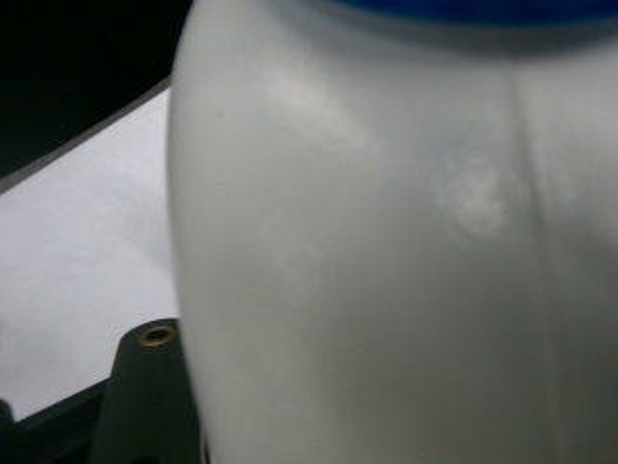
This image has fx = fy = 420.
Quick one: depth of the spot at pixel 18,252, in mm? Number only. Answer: 419
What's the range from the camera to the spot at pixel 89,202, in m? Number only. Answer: 0.452
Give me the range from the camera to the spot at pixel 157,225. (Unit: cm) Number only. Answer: 42.4
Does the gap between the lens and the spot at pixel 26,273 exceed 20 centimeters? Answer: Yes
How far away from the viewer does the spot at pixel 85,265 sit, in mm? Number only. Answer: 402
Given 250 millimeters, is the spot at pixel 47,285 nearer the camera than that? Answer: No
